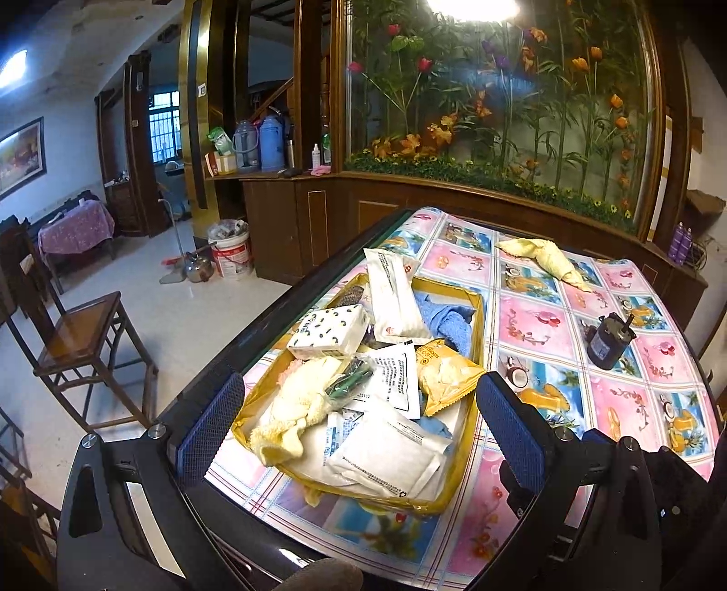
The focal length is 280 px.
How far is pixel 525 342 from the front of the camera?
0.339m

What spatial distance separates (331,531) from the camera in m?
0.158

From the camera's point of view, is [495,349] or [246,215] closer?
[495,349]

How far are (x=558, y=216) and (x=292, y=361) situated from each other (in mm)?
1427

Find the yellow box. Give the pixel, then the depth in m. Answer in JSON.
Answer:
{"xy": [473, 423], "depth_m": 0.196}

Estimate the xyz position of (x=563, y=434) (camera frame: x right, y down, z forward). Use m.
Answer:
(0.062, 0.041, 0.061)

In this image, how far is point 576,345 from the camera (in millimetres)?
325

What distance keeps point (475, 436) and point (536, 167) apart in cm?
142.2

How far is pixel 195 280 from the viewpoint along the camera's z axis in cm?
187.9

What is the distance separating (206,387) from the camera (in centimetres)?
7.9

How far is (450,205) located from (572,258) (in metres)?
0.833

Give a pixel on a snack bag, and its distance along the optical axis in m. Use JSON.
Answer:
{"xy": [443, 375], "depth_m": 0.231}

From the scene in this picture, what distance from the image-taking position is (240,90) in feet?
5.215

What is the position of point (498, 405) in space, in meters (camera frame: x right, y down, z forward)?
(0.049, 0.038, 0.085)

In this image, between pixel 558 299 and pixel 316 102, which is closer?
pixel 558 299

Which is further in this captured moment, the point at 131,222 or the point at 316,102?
the point at 131,222

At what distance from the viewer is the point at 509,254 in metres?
0.577

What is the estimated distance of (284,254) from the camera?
173.2cm

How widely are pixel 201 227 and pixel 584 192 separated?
2.686 m
